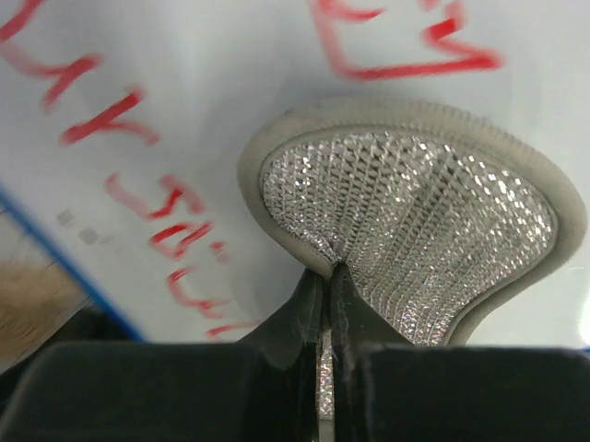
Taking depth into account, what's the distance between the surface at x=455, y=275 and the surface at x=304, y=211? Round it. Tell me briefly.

Somewhere around 6 centimetres.

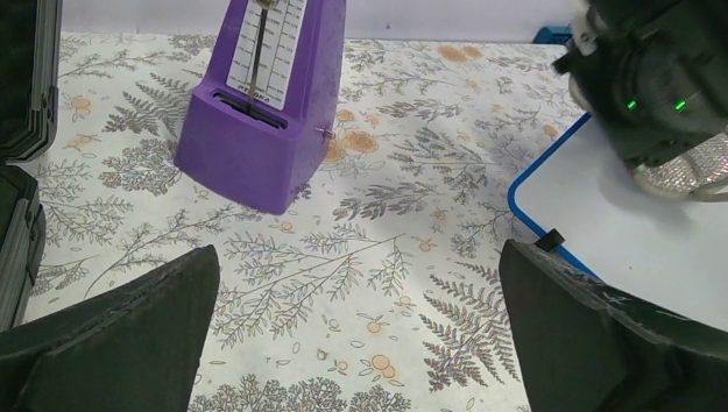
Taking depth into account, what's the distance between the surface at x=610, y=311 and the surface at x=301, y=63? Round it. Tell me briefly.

Somewhere around 27 centimetres.

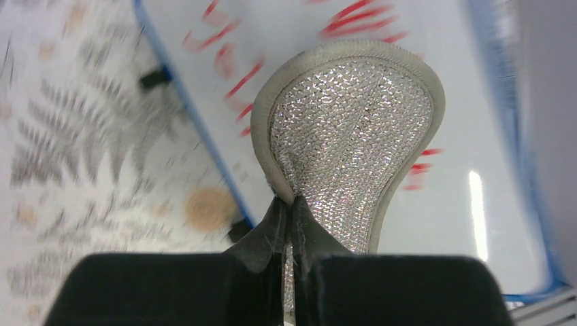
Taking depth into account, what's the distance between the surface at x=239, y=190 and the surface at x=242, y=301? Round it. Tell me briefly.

Somewhere around 25 centimetres.

